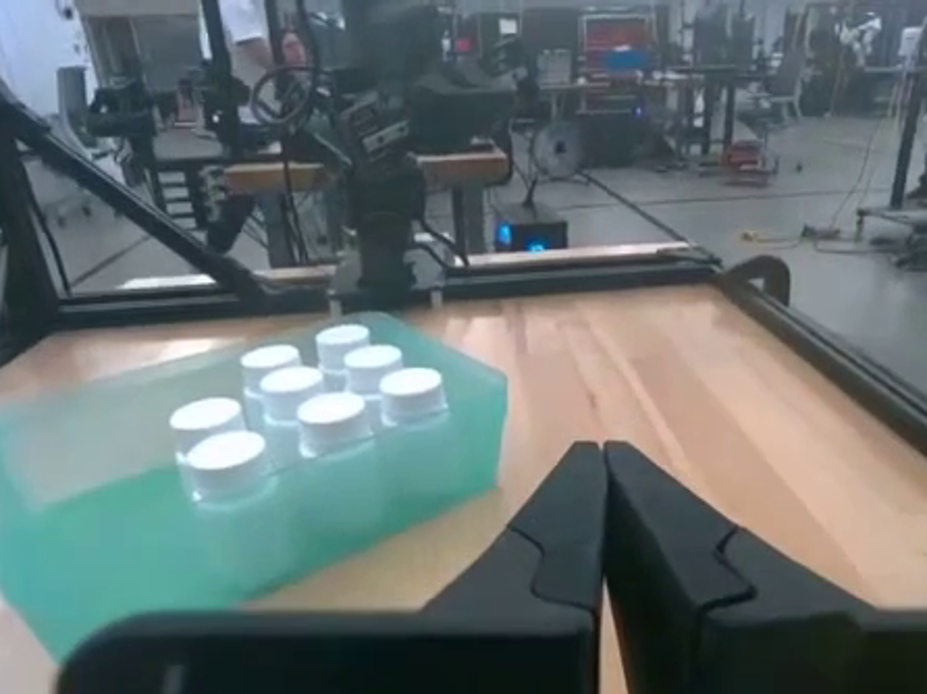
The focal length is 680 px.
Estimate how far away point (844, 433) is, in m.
0.468
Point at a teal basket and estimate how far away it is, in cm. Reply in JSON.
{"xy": [98, 551], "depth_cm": 27.6}
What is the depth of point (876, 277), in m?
3.716
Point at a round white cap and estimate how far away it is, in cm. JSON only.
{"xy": [412, 385], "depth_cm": 38.7}
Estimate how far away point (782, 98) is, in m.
4.780
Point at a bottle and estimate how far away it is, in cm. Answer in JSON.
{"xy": [265, 360], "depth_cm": 43.0}
